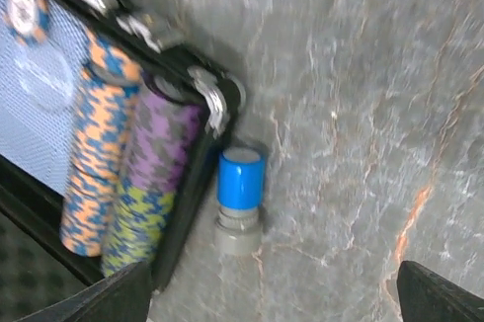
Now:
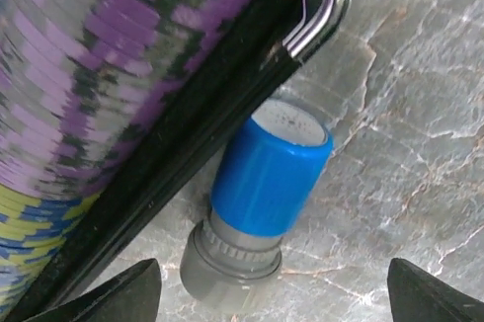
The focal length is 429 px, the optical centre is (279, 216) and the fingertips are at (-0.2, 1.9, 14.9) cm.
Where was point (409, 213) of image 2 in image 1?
[321, 200]
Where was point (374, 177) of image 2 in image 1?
[298, 181]
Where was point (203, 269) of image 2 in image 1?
[224, 236]
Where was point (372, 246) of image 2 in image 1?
[312, 224]
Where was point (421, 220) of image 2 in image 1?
[329, 204]
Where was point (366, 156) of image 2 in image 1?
[291, 171]
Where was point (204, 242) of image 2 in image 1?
[220, 219]
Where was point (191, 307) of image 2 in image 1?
[238, 276]
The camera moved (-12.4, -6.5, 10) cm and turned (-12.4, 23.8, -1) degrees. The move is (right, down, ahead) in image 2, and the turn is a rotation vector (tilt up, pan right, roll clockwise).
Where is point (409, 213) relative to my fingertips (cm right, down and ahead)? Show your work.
In image 1: (321, 200)
Lens distortion: small
Without the rotation = (321, 200) rotated by (12.4, -23.8, 1) degrees = (137, 99)
Disparity in x = 137 − 409 = -272 px
Pixels from centre = 137 − 279 = -142 px
Depth = (focal length × move right − pixels from centre × move ahead) / disparity = (429 × (-12.4) − (-142) × 10) / (-272) = (-5319.6 − (-1420)) / (-272) = -3899.6 / (-272) = 14.3 cm
Right of the camera = (x − centre x) × depth / focal length = (409 − 279) × 14.3 / 429 = 4.3 cm
Down from the camera = (y − centre y) × depth / focal length = (213 − 216) × 14.3 / 429 = -0.1 cm
From the fingertips = (right, down, depth) − fingertips = (4.3, -0.1, 14.3) − (-0.2, 1.9, 14.9) = (4.5, -2.0, -0.6) cm
Is that point where the fingertips would close? maybe
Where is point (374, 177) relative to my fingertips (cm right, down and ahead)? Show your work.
In image 1: (298, 181)
Lens distortion: small
Without the rotation = (298, 181) rotated by (12.4, -23.8, 1) degrees = (109, 75)
Disparity in x = 109 − 374 = -265 px
Pixels from centre = 109 − 279 = -170 px
Depth = (focal length × move right − pixels from centre × move ahead) / disparity = (429 × (-12.4) − (-170) × 10) / (-265) = (-5319.6 − (-1700)) / (-265) = -3619.6 / (-265) = 13.7 cm
Right of the camera = (x − centre x) × depth / focal length = (374 − 279) × 13.7 / 429 = 3.0 cm
Down from the camera = (y − centre y) × depth / focal length = (177 − 216) × 13.7 / 429 = -1.2 cm
From the fingertips = (right, down, depth) − fingertips = (3.0, -1.2, 13.7) − (-0.2, 1.9, 14.9) = (3.2, -3.1, -1.2) cm
Is that point where the fingertips would close? no
